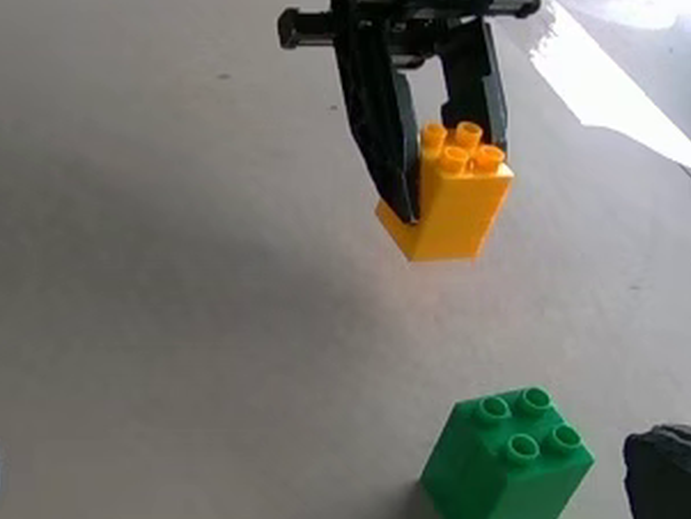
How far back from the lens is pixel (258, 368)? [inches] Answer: Its depth is about 11.7 in.
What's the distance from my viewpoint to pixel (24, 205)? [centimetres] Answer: 33.7 cm.
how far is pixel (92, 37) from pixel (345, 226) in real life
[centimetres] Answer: 16.9 cm or so.
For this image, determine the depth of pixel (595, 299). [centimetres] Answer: 36.3 cm from the camera.
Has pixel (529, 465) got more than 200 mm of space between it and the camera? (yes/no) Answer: yes
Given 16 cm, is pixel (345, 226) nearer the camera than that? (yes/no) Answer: no
